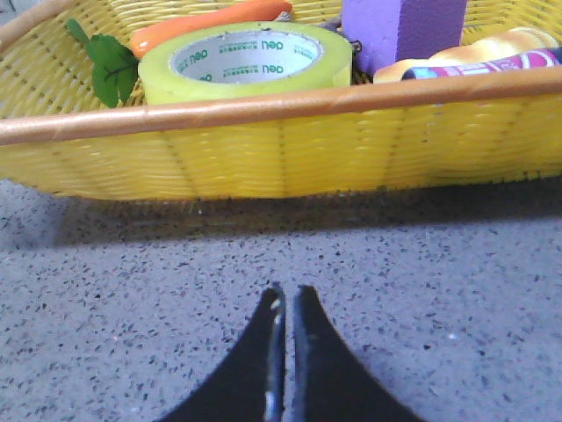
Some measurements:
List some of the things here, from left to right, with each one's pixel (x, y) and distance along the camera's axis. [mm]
yellow basket: [56, 138]; 159 mm
orange toy carrot: [142, 40]; 310 mm
yellow-green tape roll: [255, 58]; 274 mm
purple box: [388, 32]; 288 mm
tan twisted bread: [512, 42]; 241 mm

